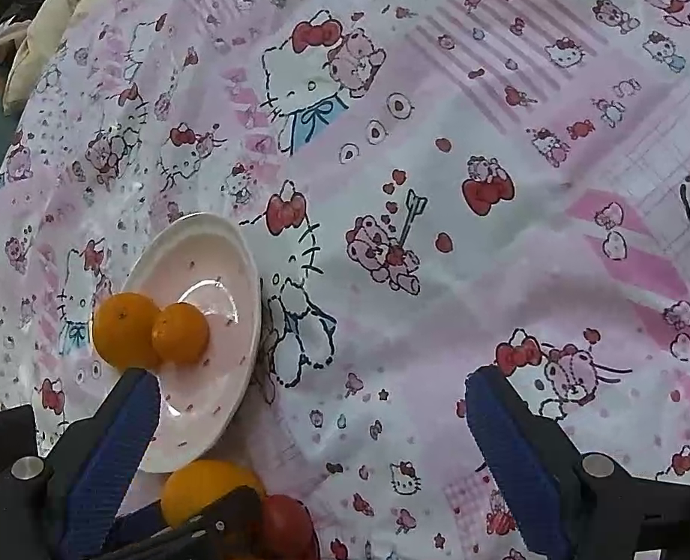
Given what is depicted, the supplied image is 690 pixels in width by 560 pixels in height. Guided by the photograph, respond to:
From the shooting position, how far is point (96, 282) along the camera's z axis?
1.399 feet

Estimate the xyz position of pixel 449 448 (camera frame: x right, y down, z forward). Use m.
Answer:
(0.050, 0.079, 0.203)

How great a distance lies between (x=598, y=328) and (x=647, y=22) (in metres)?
0.159

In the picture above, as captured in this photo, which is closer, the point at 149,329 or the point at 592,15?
the point at 592,15

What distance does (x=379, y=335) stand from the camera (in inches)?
9.65

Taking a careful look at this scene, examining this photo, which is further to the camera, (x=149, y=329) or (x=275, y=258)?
(x=149, y=329)

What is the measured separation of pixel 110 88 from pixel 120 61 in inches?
2.27

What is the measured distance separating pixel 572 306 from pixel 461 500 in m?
0.100

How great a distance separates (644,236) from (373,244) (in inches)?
5.58

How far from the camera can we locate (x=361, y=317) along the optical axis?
251 millimetres

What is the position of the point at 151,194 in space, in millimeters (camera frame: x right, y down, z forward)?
(-179, -79, 399)

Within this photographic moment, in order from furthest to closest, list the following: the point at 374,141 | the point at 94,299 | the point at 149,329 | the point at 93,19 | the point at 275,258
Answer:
the point at 93,19 → the point at 94,299 → the point at 149,329 → the point at 275,258 → the point at 374,141

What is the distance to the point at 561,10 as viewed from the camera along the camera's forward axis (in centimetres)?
20.5

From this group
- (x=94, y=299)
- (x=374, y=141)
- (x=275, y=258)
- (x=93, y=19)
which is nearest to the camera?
(x=374, y=141)

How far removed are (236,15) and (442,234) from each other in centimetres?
33.9

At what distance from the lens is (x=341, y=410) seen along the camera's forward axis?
245 mm

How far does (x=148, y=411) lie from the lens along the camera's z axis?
0.105m

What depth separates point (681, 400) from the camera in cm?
14.9

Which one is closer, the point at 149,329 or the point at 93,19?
the point at 149,329

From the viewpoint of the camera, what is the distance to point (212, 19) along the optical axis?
40.9cm

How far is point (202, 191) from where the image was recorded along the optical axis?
0.376 meters

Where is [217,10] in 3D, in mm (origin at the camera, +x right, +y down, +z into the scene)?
(-129, -279, 409)

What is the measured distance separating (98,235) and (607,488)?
508 millimetres
